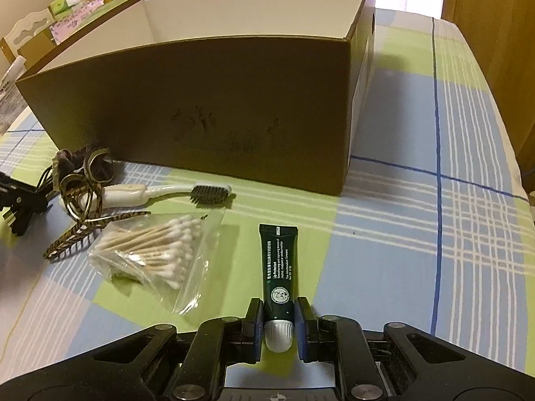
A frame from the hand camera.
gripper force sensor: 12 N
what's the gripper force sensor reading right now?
12 N

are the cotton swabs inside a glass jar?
no, the cotton swabs are in a clear plastic bag.

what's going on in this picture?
a black gripper is around a small dark green tube with a white cap on a plaid tablecloth, with a toothbrush, a bag of cotton swabs, some hair clips and a big open box nearby.

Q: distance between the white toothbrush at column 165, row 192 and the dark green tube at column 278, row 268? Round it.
12 cm

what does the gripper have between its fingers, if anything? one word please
tube

